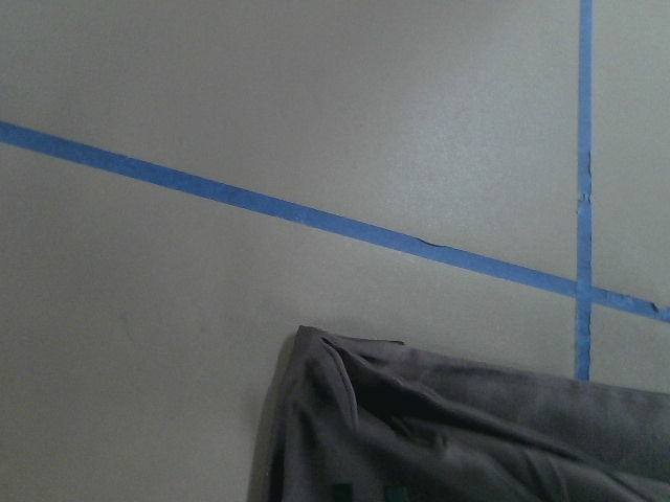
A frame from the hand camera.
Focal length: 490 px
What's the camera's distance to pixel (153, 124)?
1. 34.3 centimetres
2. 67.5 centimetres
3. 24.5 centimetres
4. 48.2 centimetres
3
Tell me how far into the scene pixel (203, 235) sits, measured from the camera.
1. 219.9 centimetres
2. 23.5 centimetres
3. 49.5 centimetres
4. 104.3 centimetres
2
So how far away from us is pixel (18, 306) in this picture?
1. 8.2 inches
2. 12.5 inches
1
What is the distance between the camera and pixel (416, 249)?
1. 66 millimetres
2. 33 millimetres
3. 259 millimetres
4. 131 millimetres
3
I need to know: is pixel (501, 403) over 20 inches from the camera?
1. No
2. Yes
1
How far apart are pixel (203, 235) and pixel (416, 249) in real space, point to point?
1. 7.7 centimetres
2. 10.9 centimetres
2
